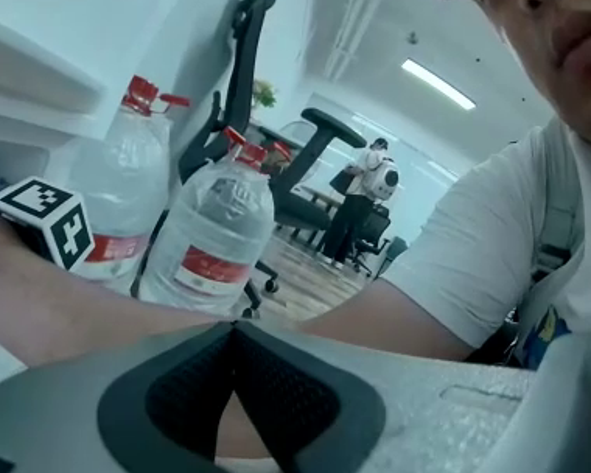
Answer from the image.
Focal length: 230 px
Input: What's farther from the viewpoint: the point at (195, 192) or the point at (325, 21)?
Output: the point at (325, 21)
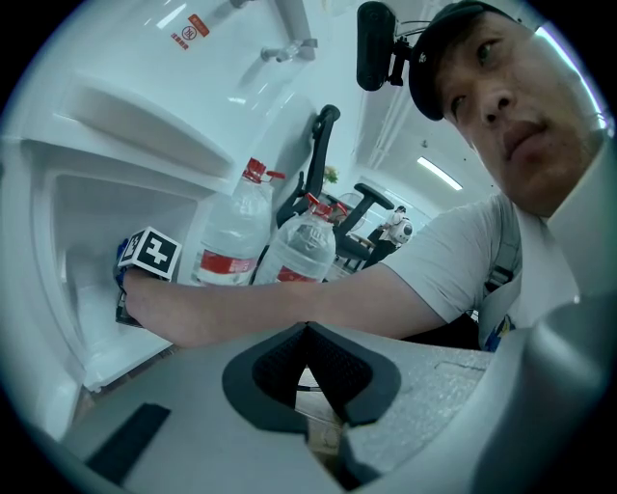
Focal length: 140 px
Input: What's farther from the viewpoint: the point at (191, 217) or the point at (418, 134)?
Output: the point at (418, 134)
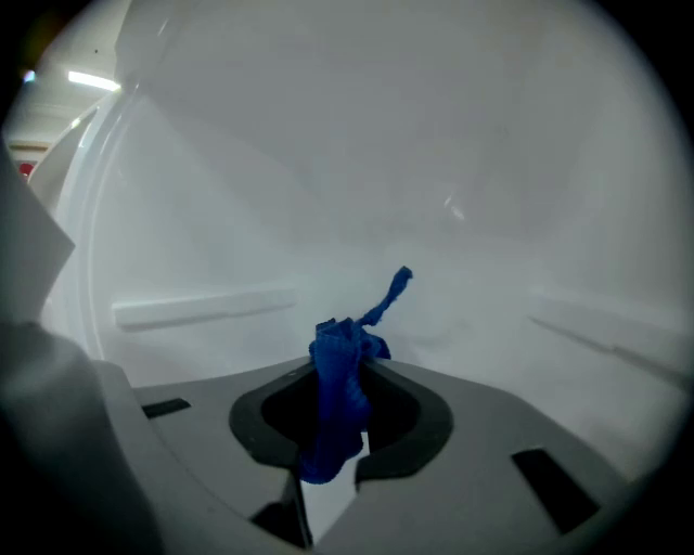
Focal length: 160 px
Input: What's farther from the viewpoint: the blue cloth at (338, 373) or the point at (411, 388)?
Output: the blue cloth at (338, 373)
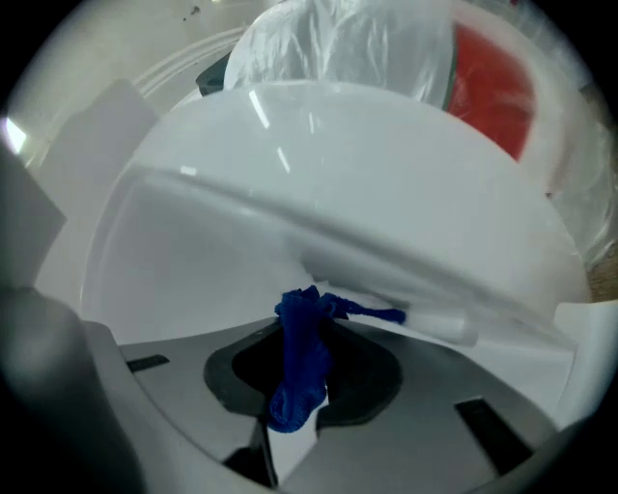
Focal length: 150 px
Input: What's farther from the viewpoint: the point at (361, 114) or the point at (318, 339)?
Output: the point at (318, 339)
